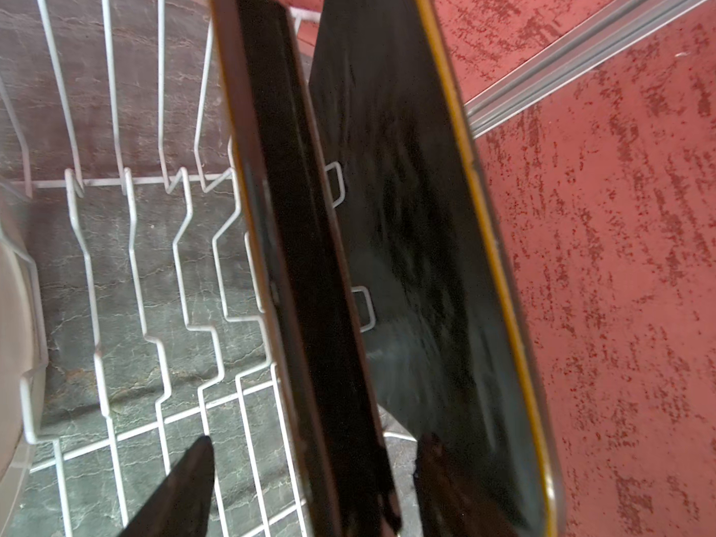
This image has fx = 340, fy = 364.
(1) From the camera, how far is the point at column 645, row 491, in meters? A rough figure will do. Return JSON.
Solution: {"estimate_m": 0.33}
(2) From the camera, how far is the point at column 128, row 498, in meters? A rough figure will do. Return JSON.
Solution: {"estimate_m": 0.20}
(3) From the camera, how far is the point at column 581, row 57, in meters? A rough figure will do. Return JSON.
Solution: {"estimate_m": 0.39}
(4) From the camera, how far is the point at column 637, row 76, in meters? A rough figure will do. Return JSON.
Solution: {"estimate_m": 0.37}
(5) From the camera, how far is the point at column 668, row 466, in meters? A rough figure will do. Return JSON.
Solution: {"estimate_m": 0.32}
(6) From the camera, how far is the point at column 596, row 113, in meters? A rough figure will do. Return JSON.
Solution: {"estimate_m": 0.40}
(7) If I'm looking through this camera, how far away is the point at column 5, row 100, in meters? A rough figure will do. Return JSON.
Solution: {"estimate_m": 0.18}
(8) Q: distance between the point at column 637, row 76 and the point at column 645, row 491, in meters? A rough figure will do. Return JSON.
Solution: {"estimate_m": 0.35}
